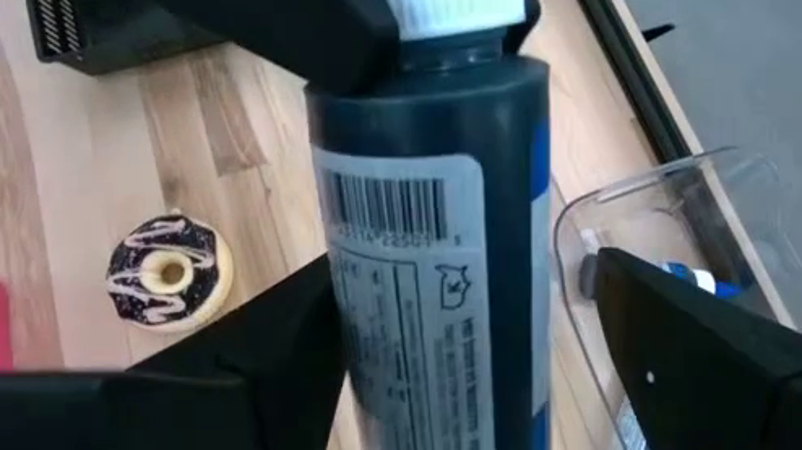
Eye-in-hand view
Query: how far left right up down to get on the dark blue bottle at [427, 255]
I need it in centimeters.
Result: The planar move that aligns the end effector with the dark blue bottle at [427, 255] is 1.1cm left and 2.2cm up.
